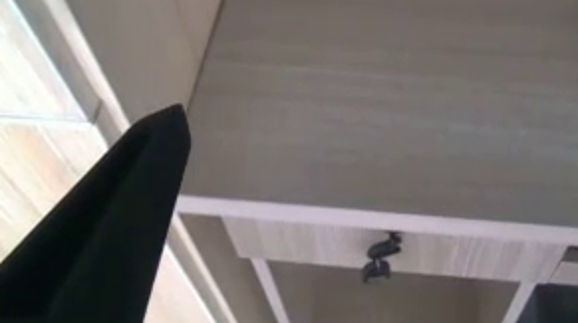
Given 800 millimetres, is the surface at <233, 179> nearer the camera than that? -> yes
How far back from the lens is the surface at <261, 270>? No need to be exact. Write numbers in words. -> six hundred ninety-three millimetres
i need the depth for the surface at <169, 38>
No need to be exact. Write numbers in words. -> four hundred eighty-eight millimetres
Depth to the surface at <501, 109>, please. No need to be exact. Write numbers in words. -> five hundred ten millimetres
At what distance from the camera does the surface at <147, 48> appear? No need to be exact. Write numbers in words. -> four hundred fifty-three millimetres
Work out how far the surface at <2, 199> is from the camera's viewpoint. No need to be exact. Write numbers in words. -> five hundred fourteen millimetres
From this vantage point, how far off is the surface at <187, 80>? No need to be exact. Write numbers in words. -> five hundred thirty-three millimetres
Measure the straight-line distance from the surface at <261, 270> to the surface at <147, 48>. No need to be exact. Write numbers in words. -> three hundred eleven millimetres
